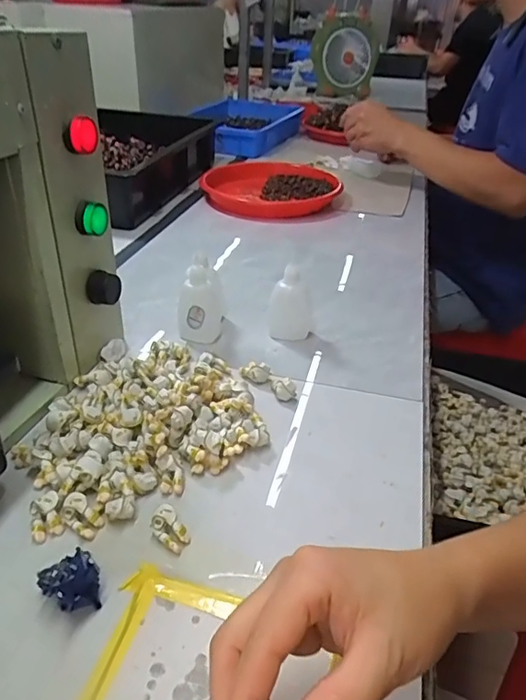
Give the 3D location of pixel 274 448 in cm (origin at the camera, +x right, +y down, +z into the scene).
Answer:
(0.9, 8.1, 42.6)

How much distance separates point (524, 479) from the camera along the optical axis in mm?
681

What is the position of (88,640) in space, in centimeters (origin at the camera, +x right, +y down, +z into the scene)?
(-9.8, 16.4, 29.4)

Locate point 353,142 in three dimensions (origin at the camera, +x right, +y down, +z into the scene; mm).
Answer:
(182, -417, 1050)

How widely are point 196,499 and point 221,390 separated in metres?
0.10

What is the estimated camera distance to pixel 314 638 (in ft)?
0.66

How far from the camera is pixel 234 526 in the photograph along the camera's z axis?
14.43 inches

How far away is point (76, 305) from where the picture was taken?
18.86 inches

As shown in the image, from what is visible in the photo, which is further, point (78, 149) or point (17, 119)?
point (78, 149)

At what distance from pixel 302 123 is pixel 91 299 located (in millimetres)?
1169

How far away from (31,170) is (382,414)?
1.125 ft

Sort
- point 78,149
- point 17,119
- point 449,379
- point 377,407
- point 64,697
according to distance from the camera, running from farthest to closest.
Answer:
point 449,379
point 377,407
point 78,149
point 17,119
point 64,697

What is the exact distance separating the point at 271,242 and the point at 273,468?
45.3 cm

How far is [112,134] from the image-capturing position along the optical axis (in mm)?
1177

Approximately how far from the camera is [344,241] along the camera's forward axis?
79.4cm

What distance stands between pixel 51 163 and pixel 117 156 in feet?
2.29

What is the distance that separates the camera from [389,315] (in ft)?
2.00

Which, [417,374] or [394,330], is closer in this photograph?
[417,374]

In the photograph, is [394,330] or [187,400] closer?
[187,400]

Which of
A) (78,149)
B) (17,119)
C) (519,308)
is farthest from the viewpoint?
(519,308)

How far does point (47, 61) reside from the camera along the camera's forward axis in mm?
371

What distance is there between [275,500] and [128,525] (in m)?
0.10

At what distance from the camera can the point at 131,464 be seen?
379 mm
